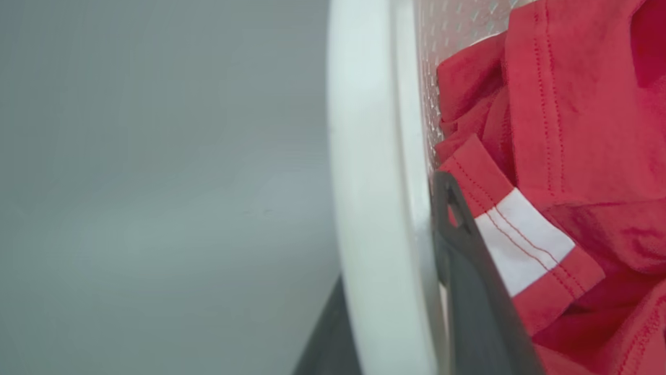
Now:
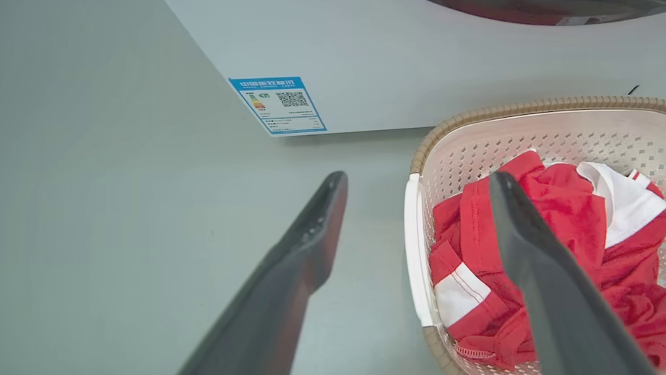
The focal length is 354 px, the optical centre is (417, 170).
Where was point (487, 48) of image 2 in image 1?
out of view
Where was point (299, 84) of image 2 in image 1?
out of view
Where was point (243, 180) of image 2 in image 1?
out of view
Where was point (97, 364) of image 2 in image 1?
[30, 137]
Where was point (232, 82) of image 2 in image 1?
out of view
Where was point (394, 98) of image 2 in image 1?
out of view
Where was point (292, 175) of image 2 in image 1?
out of view
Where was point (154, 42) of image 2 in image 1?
out of view
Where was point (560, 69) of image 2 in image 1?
out of view
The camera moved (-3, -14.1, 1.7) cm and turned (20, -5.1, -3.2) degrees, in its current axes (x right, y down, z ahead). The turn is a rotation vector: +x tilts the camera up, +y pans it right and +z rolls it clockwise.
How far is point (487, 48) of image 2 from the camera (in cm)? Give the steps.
In image 1: out of view, so can't triangulate
Estimated depth ≈ 33.0 cm
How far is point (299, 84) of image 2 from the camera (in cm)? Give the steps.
In image 1: out of view, so can't triangulate
Estimated depth ≈ 35.6 cm
